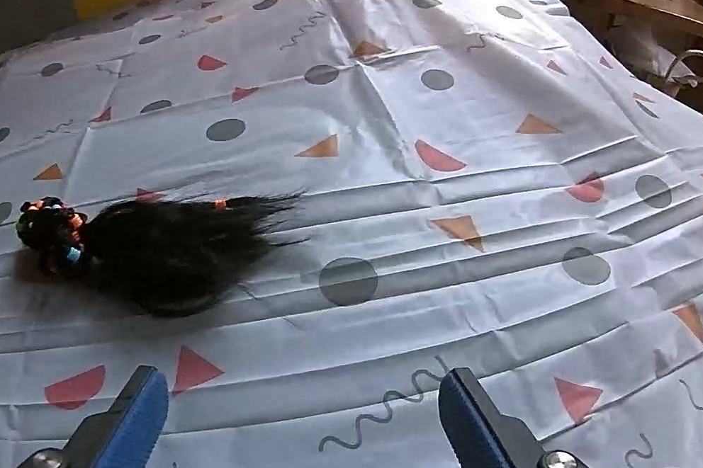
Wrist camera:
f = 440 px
Which of the black hairpiece and the patterned sheet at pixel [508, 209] is at the greater distance from the camera? patterned sheet
The black hairpiece width, in cm? Leave out the unit. 6.1
How far would I have to move to get from the patterned sheet at pixel [508, 209] to the black hairpiece at pixel [169, 256] in a straight line, in cm? Leave out the unit. 20.0
